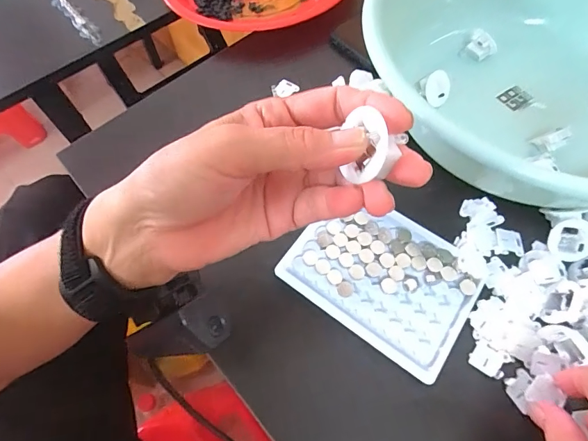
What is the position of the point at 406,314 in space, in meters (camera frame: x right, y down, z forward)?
(0.080, 0.066, 0.299)

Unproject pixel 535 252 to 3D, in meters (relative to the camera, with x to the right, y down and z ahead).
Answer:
(0.184, 0.023, 0.316)

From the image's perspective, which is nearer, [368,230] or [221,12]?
[368,230]

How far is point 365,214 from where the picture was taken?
32.5 centimetres

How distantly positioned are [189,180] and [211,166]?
1.1 cm

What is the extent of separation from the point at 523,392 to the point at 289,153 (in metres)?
0.23

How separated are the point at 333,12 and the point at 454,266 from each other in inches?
11.31

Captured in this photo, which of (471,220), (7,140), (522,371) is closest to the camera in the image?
(522,371)

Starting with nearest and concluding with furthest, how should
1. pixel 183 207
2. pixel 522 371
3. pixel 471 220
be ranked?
pixel 183 207 < pixel 522 371 < pixel 471 220

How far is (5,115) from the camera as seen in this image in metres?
1.14

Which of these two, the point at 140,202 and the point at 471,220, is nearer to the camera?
the point at 140,202

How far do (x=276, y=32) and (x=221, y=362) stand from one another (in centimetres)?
34.3

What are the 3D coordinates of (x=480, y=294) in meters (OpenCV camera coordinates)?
(0.134, 0.052, 0.300)

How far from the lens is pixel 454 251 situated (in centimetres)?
31.5

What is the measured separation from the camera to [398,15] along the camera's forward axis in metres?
0.36

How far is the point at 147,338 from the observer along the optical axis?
23.9 centimetres

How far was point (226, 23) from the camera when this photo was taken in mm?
407

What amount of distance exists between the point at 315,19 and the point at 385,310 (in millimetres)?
302

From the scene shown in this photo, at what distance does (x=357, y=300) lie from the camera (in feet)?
0.99

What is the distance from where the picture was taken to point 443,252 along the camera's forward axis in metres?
0.31

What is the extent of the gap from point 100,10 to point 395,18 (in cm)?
34.3

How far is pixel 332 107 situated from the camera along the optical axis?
18.8 cm

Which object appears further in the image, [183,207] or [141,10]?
[141,10]
